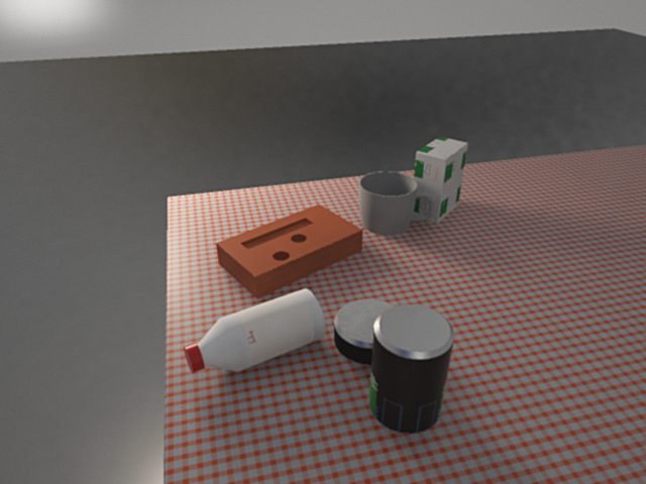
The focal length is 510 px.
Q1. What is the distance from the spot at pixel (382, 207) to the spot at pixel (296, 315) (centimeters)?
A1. 28.1 cm.

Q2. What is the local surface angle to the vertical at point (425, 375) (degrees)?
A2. 0 deg.

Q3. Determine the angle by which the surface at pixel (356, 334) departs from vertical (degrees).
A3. 88 deg.

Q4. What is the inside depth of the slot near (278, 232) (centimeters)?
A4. 0.6 cm.

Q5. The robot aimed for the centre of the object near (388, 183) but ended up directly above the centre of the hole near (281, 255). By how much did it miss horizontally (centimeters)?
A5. 22.2 cm.

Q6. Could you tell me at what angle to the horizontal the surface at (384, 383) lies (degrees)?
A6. 90 deg.

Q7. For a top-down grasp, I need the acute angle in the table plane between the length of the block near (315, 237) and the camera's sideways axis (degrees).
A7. 39 deg.

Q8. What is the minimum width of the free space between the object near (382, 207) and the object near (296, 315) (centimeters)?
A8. 22.8 cm.

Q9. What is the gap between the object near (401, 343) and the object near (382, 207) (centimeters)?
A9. 29.6 cm.

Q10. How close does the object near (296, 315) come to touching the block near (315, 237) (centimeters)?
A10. 6.4 cm.

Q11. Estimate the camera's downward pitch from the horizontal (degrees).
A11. 32 deg.

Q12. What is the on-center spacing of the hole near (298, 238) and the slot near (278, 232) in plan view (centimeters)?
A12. 3.5 cm.

